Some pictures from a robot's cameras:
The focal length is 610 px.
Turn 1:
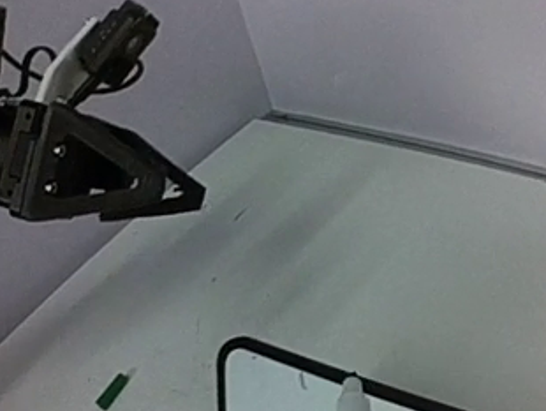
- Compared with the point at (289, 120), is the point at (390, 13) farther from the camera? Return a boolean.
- false
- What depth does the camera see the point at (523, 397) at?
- 43.6 cm
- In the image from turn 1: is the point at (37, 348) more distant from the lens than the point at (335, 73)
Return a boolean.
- false
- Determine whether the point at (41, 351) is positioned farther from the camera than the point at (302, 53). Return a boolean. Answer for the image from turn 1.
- false
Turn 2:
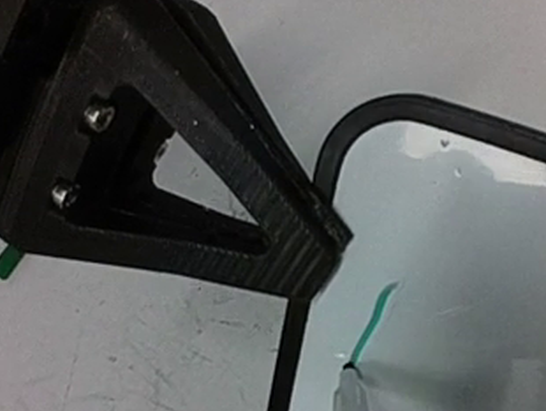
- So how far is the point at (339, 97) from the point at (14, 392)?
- 29.2 cm
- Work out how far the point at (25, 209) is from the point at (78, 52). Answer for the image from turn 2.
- 3.9 cm
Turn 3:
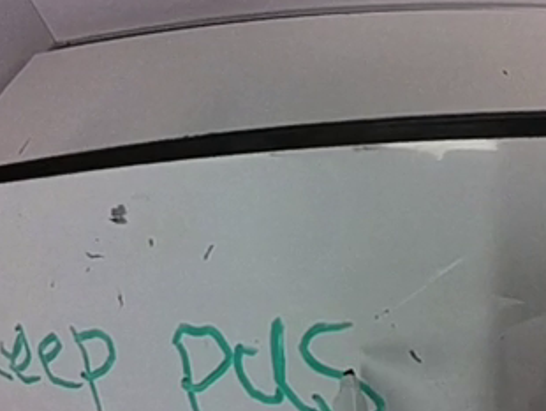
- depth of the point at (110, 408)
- 19.9 cm
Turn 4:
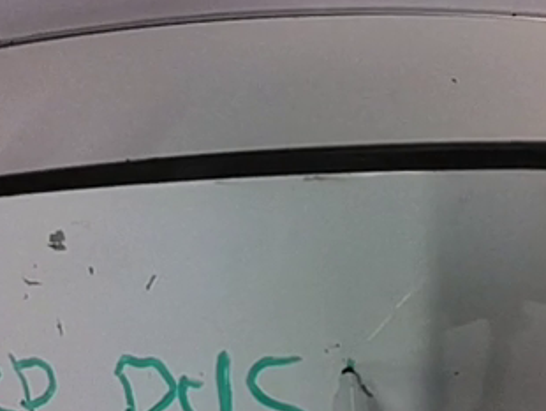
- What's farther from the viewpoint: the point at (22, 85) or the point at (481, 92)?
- the point at (22, 85)
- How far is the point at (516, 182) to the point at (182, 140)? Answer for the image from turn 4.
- 39.2 cm
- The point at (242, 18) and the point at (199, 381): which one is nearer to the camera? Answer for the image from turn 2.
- the point at (199, 381)
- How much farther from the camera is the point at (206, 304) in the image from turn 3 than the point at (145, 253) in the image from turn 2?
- 2.8 cm
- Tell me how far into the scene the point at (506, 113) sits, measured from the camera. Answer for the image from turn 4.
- 41.5 cm
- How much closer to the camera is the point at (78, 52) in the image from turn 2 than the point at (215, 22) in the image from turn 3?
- 59.7 cm
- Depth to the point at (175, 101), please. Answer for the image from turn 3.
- 57.6 cm
